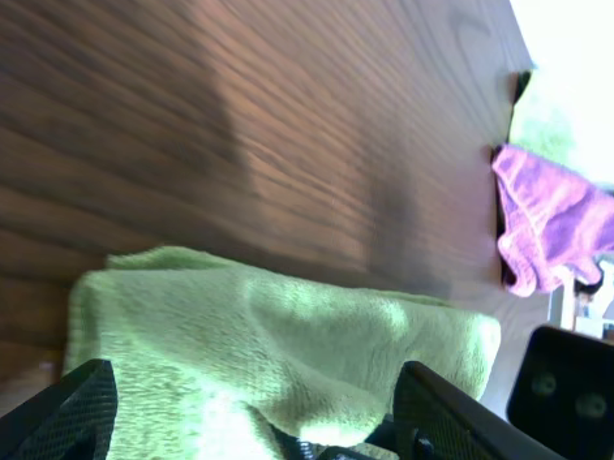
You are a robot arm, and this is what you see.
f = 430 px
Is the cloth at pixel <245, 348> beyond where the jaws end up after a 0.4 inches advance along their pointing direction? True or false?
True

